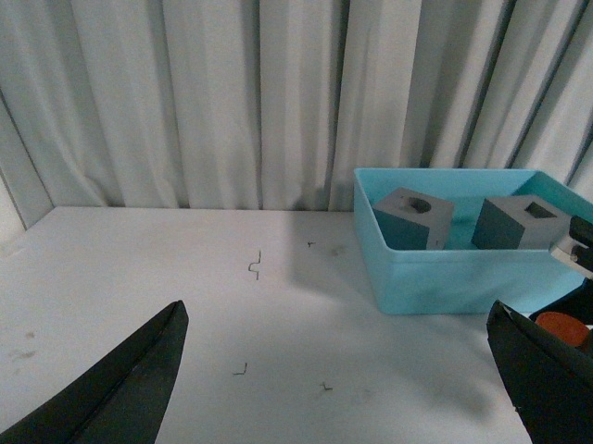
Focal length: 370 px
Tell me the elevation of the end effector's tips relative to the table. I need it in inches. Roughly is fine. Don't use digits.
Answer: Eleven inches
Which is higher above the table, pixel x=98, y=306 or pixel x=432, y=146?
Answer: Pixel x=432, y=146
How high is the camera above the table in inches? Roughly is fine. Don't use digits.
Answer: Thirteen inches
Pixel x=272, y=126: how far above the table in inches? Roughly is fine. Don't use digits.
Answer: Seven inches
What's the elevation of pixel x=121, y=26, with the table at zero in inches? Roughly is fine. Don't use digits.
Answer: Twelve inches
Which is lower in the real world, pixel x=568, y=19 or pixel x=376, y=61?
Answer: Pixel x=376, y=61
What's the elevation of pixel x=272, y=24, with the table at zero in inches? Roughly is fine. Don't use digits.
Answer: Twelve inches
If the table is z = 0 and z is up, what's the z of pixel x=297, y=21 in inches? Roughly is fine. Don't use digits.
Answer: Twelve inches
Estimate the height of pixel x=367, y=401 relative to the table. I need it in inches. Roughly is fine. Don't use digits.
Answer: Zero inches
